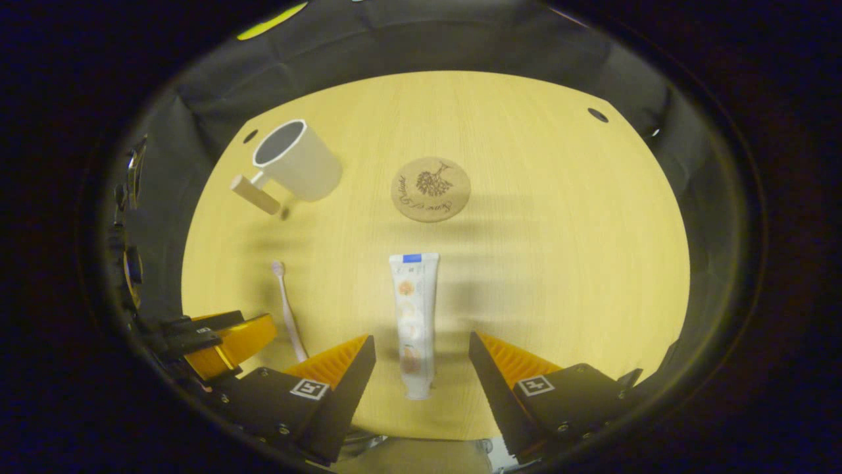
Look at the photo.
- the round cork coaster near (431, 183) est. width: 9.8 cm
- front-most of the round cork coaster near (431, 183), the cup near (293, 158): the cup
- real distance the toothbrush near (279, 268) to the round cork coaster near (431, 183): 24.4 cm
